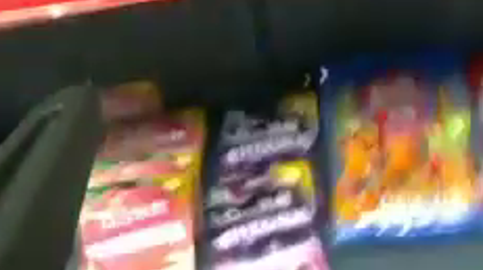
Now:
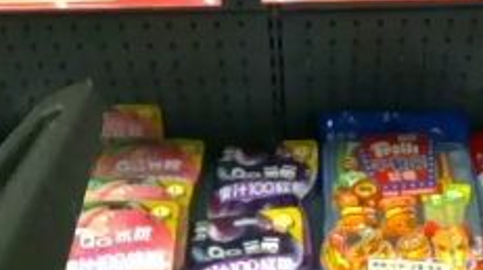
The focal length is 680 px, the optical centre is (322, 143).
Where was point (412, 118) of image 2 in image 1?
[406, 56]
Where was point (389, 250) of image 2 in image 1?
[399, 188]
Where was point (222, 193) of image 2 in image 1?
[230, 157]
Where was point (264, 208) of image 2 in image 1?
[272, 165]
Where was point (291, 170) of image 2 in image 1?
[294, 124]
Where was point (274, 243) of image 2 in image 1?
[286, 199]
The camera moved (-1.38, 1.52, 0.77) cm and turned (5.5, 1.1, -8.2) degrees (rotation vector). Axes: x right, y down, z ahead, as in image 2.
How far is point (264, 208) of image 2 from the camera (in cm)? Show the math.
Match in image 1: (272, 165)
Lens distortion: small
With the camera's turn undone = (272, 165) rotated by (-5.5, -1.1, 8.2) degrees = (251, 222)
Shift in y = 222 − 208 = 14 px
Pixels from centre = 222 − 143 = 79 px
Depth = (focal length × move down − pixels from centre × move ahead) / shift = (680 × 1.52 − 79 × 0.77) / 14 = (1033.6 − 60.83) / 14 = 972.77 / 14 = 69.5 cm
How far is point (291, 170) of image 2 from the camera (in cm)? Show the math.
Match in image 1: (294, 124)
Lens distortion: small
With the camera's turn undone = (294, 124) rotated by (-5.5, -1.1, 8.2) degrees = (279, 184)
Shift in y = 184 − 170 = 14 px
Pixels from centre = 184 − 143 = 41 px
Depth = (focal length × move down − pixels from centre × move ahead) / shift = (680 × 1.52 − 41 × 0.77) / 14 = (1033.6 − 31.57) / 14 = 1002.03 / 14 = 71.6 cm
